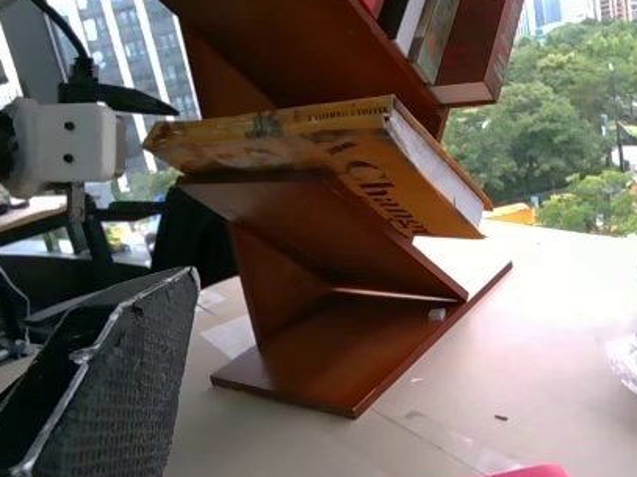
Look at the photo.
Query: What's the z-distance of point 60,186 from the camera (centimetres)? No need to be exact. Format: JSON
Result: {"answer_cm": 40}
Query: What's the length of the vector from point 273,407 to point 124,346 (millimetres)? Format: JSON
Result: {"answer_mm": 430}
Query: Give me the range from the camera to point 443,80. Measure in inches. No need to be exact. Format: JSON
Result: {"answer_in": 17}
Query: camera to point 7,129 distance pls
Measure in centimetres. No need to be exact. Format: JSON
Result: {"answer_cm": 38}
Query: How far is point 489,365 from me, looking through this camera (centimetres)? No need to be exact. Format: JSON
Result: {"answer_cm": 48}
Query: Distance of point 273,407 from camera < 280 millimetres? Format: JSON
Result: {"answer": false}
